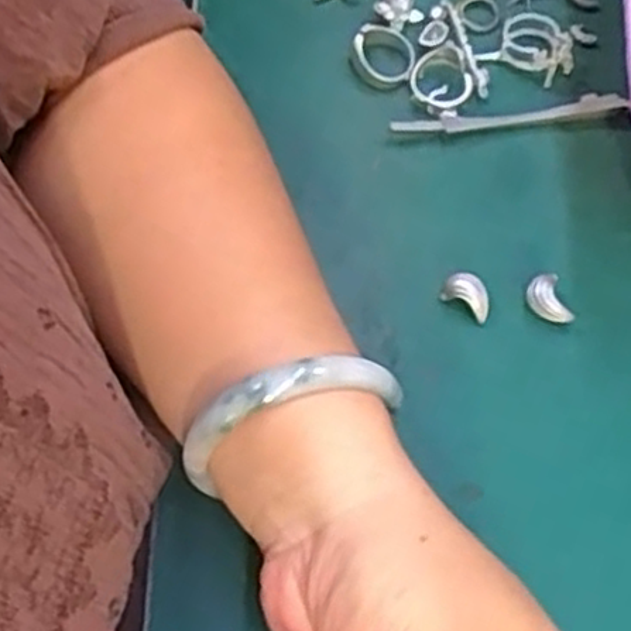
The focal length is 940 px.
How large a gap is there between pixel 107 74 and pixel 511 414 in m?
0.182

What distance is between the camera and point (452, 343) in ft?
1.140

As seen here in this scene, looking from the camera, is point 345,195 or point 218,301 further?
point 345,195

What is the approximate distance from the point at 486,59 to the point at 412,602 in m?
0.254

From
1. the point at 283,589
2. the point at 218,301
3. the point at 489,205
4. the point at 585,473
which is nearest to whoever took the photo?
the point at 283,589

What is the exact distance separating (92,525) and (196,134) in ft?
0.429

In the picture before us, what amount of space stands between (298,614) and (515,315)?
0.155m

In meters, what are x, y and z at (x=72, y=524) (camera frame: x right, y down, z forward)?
(-0.061, 0.053, 0.237)

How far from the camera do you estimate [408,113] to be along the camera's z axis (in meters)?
0.388

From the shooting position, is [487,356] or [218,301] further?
[487,356]

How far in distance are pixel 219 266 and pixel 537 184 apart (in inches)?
6.07

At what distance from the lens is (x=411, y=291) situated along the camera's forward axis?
14.01 inches

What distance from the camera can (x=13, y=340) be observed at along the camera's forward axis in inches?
8.76

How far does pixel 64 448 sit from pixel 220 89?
14.5 cm

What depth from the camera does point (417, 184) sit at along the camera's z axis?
37.7 cm

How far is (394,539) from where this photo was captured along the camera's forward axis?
23.4 cm

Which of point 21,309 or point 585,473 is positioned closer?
point 21,309

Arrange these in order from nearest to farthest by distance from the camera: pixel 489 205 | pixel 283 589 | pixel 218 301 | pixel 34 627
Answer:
1. pixel 34 627
2. pixel 283 589
3. pixel 218 301
4. pixel 489 205

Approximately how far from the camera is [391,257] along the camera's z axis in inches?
14.29

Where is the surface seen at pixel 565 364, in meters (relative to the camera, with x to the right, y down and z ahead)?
(0.093, 0.018, 0.347)

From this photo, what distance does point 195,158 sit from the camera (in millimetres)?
300

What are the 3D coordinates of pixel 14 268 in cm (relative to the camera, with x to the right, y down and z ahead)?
(-7.4, -1.1, 23.2)

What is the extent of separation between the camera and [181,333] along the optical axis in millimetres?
282
